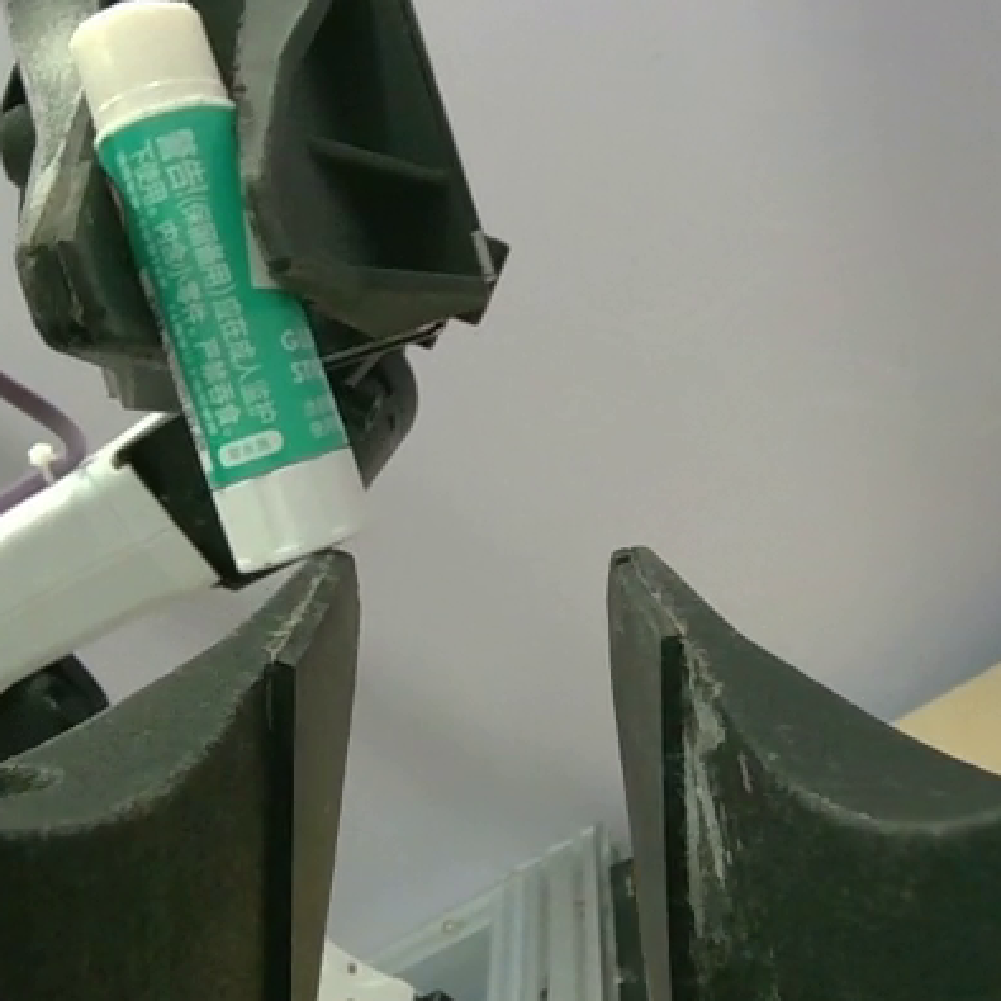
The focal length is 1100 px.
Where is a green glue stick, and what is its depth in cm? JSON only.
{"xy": [254, 386], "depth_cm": 14.2}
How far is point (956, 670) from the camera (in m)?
0.757
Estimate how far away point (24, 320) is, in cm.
70.1
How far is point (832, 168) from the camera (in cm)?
65.4
